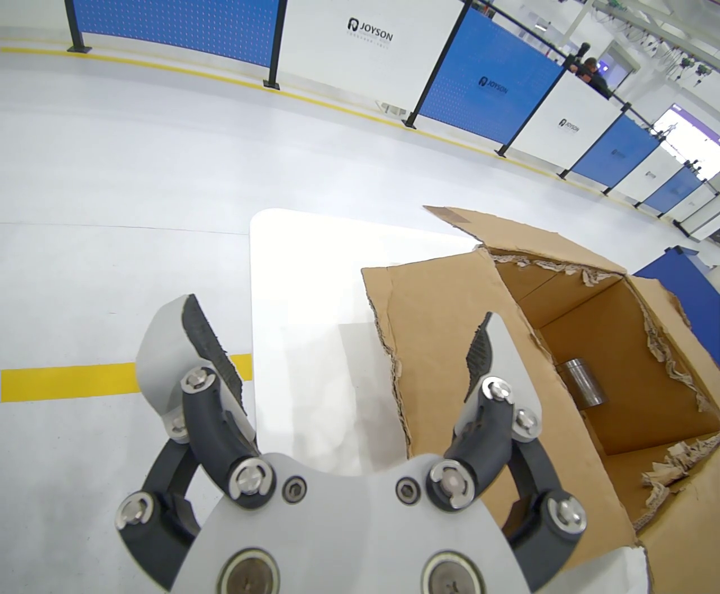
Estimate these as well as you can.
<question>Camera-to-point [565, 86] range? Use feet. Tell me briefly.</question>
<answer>9ft from the camera.</answer>
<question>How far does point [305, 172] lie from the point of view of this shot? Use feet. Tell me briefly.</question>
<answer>Roughly 6ft from the viewpoint.</answer>
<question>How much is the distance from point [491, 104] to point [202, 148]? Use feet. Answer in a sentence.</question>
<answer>I get 10ft.</answer>
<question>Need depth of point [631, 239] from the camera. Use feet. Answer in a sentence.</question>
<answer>I'd say 12ft.</answer>
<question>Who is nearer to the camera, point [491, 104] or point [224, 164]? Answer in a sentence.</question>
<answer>Pretty sure it's point [224, 164].</answer>
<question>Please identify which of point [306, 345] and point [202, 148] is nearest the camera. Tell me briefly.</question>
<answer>point [306, 345]</answer>
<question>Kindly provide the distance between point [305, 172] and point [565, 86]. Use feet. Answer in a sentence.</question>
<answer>It's about 11ft.</answer>
